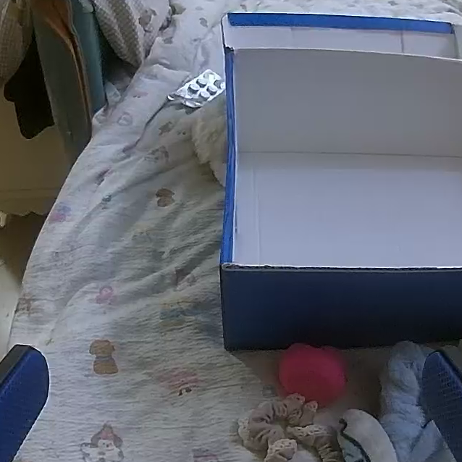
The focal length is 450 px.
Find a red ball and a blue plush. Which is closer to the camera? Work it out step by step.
Red ball: pixel (312, 371), depth ≈ 27.7 cm
Blue plush: pixel (408, 413), depth ≈ 24.6 cm
Depths: 24.6 < 27.7
Closer: blue plush
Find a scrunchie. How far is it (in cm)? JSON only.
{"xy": [292, 438], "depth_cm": 26.8}
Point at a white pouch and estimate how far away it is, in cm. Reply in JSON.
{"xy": [368, 452], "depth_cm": 23.0}
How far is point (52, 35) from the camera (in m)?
0.564
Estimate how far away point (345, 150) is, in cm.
45.7
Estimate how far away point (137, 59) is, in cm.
68.3
